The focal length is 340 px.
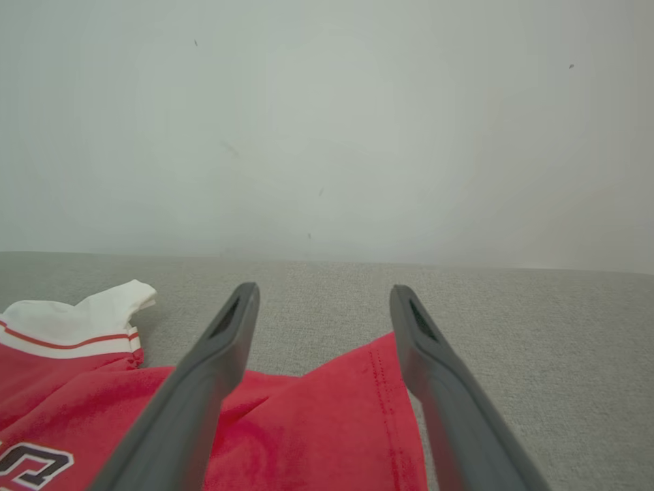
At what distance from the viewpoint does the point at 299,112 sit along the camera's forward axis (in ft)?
1.753

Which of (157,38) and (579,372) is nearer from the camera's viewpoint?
(579,372)

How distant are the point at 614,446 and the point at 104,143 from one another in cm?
77.9

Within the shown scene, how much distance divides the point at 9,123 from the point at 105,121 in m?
0.210

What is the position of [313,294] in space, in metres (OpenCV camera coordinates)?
(-0.014, 0.050, 0.336)

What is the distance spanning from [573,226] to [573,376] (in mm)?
441

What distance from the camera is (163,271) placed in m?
0.391

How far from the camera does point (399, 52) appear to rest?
18.39 inches

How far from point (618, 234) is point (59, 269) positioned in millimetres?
854

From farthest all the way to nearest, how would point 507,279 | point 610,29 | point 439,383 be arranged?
point 610,29 > point 507,279 > point 439,383

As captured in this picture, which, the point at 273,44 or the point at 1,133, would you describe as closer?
the point at 273,44

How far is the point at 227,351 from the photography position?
0.270 ft

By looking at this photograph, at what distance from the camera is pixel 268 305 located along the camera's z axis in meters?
0.321

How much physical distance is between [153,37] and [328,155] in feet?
1.046

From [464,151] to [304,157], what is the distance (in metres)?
0.262

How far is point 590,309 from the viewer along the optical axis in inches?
12.15

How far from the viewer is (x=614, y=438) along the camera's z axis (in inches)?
7.79

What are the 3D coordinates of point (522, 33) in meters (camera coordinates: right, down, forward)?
(0.258, -0.280, 0.433)

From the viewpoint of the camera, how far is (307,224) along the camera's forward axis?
653 mm

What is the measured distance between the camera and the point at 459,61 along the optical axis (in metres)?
0.463

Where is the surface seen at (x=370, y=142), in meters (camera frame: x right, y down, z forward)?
(0.070, -0.167, 0.547)

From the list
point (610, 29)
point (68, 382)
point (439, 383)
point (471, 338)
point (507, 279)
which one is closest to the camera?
point (439, 383)

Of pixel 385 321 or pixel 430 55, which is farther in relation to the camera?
pixel 430 55
